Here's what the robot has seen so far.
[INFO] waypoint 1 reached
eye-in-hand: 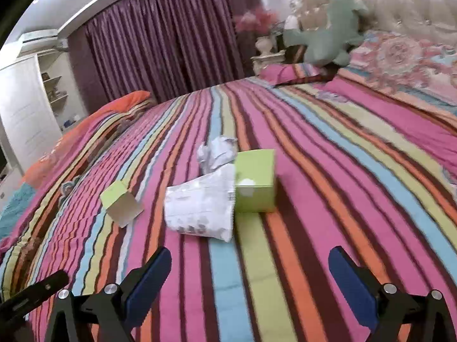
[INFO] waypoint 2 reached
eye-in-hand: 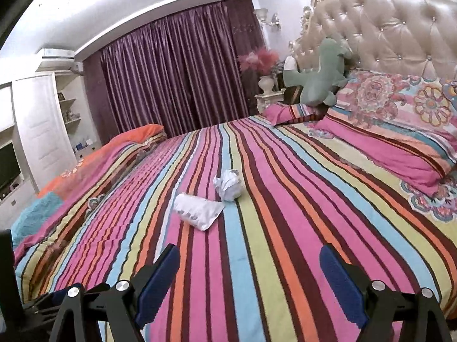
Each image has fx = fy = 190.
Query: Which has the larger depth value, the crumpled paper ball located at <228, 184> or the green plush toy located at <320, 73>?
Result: the green plush toy
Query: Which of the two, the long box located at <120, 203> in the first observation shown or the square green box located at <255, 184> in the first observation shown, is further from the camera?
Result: the long box
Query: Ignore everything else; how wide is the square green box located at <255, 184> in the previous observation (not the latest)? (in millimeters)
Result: 48mm
